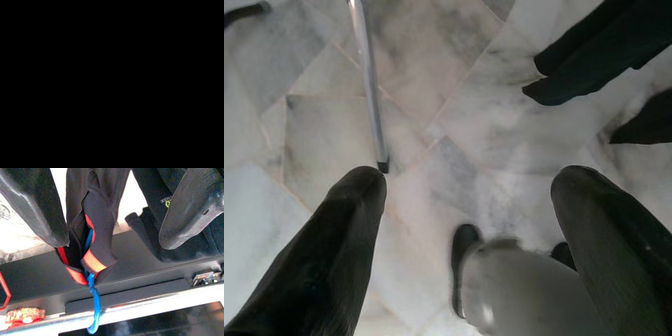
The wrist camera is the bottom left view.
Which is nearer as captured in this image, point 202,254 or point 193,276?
point 202,254

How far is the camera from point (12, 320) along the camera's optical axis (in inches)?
36.16

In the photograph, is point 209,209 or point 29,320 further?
point 29,320

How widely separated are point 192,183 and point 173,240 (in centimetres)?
3.3

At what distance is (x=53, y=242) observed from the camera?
3.30 inches

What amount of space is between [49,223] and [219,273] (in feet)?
3.167

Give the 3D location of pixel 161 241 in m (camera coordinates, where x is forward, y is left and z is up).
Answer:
(0.102, -0.037, 0.009)

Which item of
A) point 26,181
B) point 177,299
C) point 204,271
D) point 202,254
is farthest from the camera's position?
point 204,271

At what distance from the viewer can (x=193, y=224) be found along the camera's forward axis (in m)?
0.068

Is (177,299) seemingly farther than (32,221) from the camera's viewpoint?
Yes

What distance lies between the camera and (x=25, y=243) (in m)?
1.136

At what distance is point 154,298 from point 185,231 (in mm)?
100

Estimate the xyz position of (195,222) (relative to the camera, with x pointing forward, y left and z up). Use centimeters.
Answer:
(6.6, -4.1, 1.5)

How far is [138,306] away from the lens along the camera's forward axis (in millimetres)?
151

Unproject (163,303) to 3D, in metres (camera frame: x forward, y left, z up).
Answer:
(0.147, -0.055, -0.054)

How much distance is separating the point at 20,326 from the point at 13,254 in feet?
4.168

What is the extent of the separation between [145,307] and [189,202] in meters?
0.117

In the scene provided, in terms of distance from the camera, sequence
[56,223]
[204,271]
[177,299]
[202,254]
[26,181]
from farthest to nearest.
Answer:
1. [204,271]
2. [202,254]
3. [177,299]
4. [56,223]
5. [26,181]

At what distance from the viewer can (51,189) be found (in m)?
0.069

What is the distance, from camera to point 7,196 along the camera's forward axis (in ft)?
0.182

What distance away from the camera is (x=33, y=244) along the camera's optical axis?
1152 millimetres

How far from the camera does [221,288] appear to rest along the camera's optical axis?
0.451 ft
